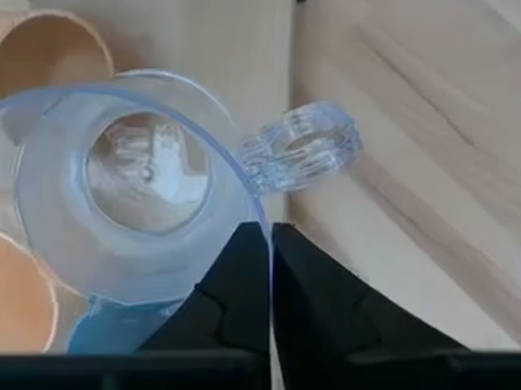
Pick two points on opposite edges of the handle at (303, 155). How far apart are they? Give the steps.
Real size ≈ 1.9 cm
Edges: (284, 116), (315, 179)
Apparent size = √((315 - 284)² + (179 - 116)²) = 70 px
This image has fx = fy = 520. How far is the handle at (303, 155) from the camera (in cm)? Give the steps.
Depth = focal length × real size / apparent size = 520 × 1.9 / 70 = 14.1 cm
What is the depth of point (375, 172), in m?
0.35
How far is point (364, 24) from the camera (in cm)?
34.7
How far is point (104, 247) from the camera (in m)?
0.15
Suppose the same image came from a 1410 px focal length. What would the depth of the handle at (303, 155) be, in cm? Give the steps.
Depth = focal length × real size / apparent size = 1410 × 1.9 / 70 = 38.3 cm
